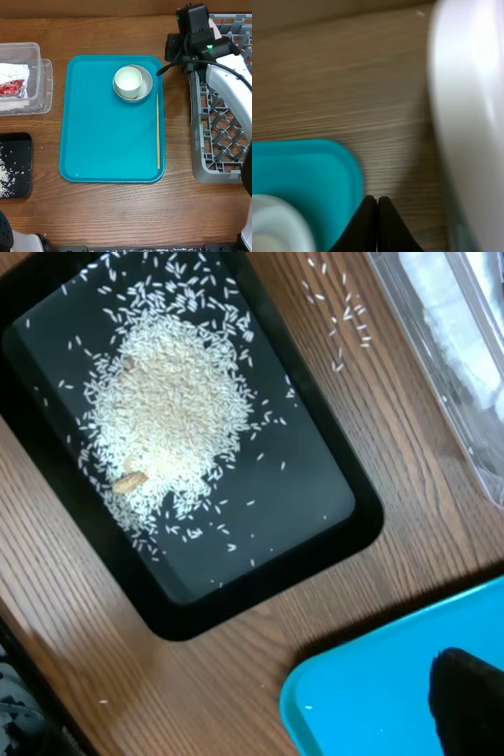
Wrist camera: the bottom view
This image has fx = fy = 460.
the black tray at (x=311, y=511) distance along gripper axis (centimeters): 23.7
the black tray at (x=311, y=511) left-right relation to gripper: right
